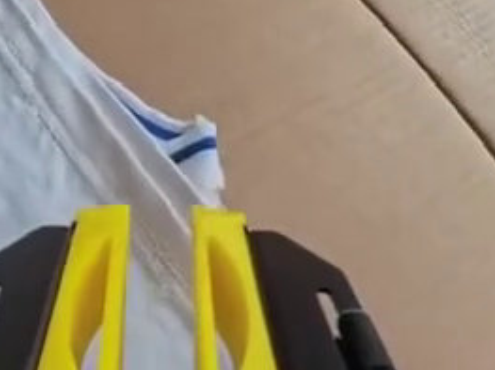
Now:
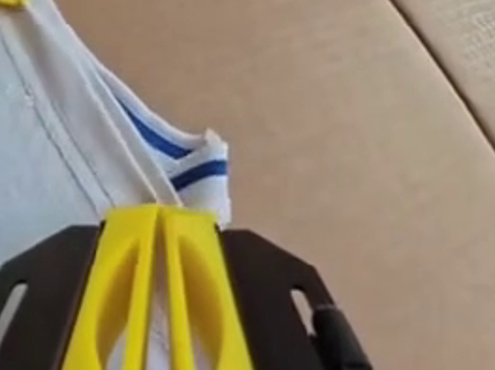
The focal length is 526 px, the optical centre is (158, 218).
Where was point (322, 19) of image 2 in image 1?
[289, 13]
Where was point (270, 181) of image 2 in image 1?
[253, 152]
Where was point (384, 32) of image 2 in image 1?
[347, 18]
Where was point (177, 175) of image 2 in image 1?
[174, 152]
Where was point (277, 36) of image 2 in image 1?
[250, 32]
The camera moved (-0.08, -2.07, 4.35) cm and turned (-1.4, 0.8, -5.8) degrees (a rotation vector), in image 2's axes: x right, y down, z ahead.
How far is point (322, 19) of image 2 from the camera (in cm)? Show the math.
Same point in image 1: (289, 13)
Lens distortion: too large to triangulate
Depth by eye: about 34.7 cm
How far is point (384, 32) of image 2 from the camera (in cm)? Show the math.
Same point in image 1: (347, 18)
Lens distortion: too large to triangulate
Depth by eye: about 35.4 cm
